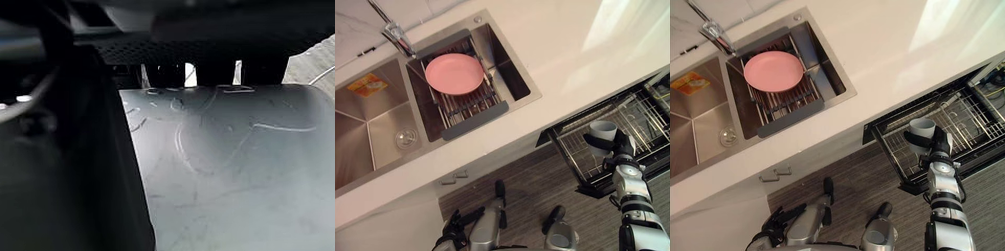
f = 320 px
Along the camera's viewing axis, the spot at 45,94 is 4.7 cm out.
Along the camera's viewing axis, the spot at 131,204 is 6.2 cm out.
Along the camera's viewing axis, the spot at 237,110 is 9.5 cm out.
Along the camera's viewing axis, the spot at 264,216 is 8.5 cm out.
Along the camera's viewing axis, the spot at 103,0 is 5.1 cm out.
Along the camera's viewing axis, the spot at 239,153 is 8.8 cm out.
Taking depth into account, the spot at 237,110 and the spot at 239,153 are 1.4 cm apart.
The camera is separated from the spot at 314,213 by 8.5 cm.
